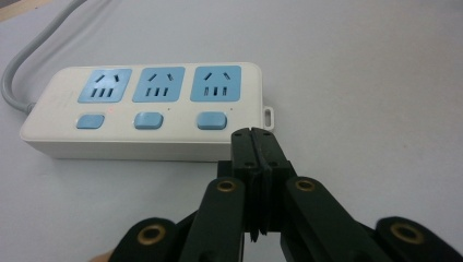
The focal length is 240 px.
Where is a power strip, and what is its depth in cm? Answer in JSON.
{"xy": [153, 111], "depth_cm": 16.0}
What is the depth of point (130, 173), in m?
0.170
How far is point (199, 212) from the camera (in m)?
0.061
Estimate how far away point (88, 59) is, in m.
0.243
